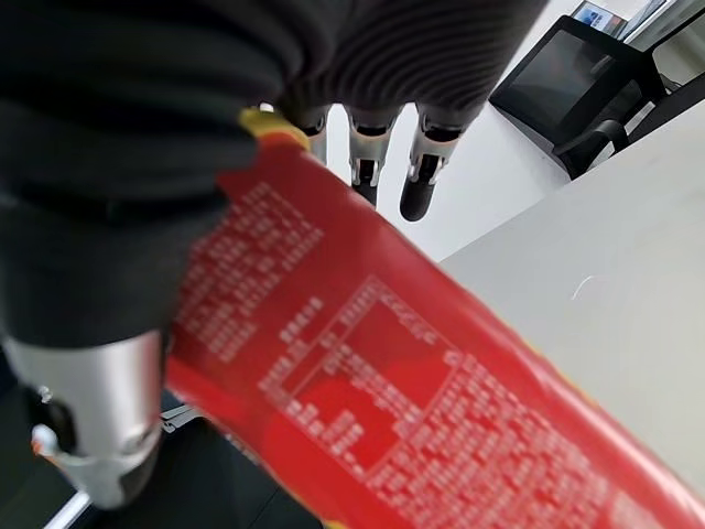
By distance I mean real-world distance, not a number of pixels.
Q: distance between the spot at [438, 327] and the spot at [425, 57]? The actual distance between the spot at [438, 327] and the spot at [425, 57] is close to 55 mm.
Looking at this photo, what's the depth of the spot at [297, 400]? The spot at [297, 400] appears at a camera distance of 71 mm.
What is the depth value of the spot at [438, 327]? The camera is separated from the spot at [438, 327] by 75 mm.
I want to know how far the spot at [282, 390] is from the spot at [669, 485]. The 3D distance between the spot at [282, 390] and the spot at [669, 485] comes to 92 mm.
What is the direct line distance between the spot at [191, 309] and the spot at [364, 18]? The estimated distance from the spot at [364, 18] to the spot at [191, 309] is 63 mm.
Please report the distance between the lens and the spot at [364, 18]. The image puts the spot at [364, 18] at a depth of 61 mm.
